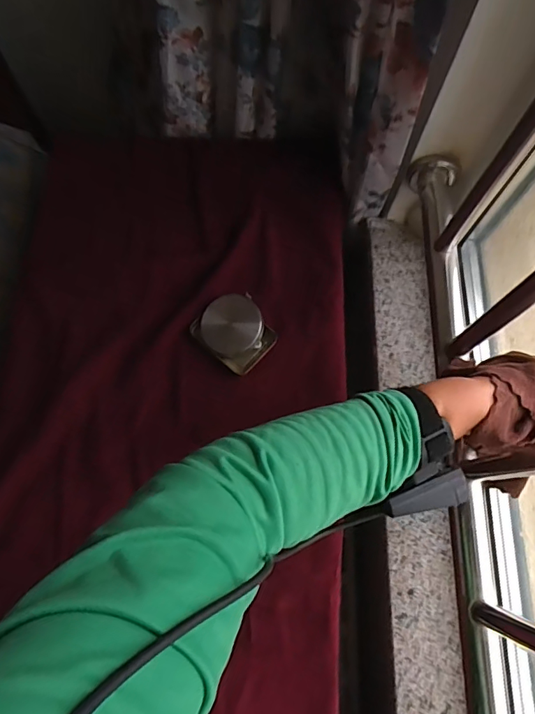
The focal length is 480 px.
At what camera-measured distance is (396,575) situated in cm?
56.7

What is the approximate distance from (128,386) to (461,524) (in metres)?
0.404

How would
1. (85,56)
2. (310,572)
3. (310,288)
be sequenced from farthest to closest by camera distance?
(85,56) > (310,288) > (310,572)

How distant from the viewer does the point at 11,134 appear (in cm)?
102.1

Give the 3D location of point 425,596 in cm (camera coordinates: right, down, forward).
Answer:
(18.5, 28.0, 55.8)

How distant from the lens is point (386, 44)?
48.4 cm

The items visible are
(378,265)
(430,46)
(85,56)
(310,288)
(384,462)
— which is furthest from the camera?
(85,56)

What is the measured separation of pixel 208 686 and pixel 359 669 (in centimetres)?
59.6

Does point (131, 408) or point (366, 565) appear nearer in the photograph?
point (131, 408)

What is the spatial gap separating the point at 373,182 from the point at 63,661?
601 millimetres

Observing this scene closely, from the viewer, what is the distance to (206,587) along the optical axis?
0.749 feet

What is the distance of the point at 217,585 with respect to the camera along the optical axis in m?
0.232

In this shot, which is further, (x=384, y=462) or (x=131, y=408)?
(x=131, y=408)

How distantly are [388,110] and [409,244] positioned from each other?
0.723 feet

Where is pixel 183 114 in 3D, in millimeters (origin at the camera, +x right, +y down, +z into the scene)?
(-123, -355, 695)

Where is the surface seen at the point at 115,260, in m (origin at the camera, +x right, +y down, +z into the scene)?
(-0.208, -0.132, 0.651)

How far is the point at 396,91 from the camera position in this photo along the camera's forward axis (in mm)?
492

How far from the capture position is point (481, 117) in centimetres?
51.7

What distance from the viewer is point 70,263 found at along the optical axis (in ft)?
2.067

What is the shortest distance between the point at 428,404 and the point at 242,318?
0.288 meters

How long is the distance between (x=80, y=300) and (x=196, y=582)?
47.5 cm

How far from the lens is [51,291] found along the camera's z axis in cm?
61.2

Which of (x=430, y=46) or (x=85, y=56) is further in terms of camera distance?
(x=85, y=56)
